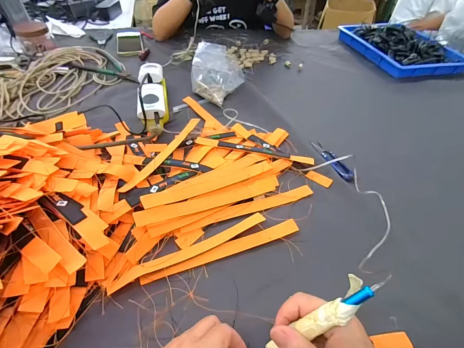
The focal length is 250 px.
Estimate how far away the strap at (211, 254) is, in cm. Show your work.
Edges: (139, 282), (297, 225)
True size ≈ 22.9 cm
Apparent size = √((297 - 139)² + (282 - 225)²) = 168 px
Depth = focal length · true size / apparent size = 250 · 22.9 / 168 = 34.1 cm
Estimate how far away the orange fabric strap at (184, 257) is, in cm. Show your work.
Edges: (106, 288), (264, 219)
True size ≈ 23.4 cm
Apparent size = √((264 - 106)² + (288 - 219)²) = 172 px
Depth = focal length · true size / apparent size = 250 · 23.4 / 172 = 34.0 cm
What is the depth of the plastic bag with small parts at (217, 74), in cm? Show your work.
Edges: (217, 44), (217, 106)
True size ≈ 14.6 cm
Apparent size = 106 - 44 = 62 px
Depth = focal length · true size / apparent size = 250 · 14.6 / 62 = 58.9 cm
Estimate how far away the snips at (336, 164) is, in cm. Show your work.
Edges: (311, 142), (353, 181)
True size ≈ 11.2 cm
Apparent size = √((353 - 311)² + (181 - 142)²) = 57 px
Depth = focal length · true size / apparent size = 250 · 11.2 / 57 = 49.1 cm
